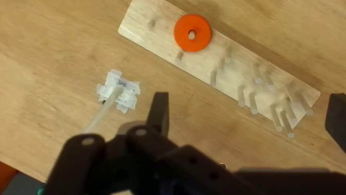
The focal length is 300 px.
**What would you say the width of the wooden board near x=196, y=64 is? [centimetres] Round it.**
I'd estimate 5 cm.

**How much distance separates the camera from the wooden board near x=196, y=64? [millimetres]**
Somewhere near 311 mm.

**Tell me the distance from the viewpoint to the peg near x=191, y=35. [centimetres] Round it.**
Approximately 28 cm.

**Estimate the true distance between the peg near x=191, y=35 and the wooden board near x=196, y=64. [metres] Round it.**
Approximately 0.04 m.

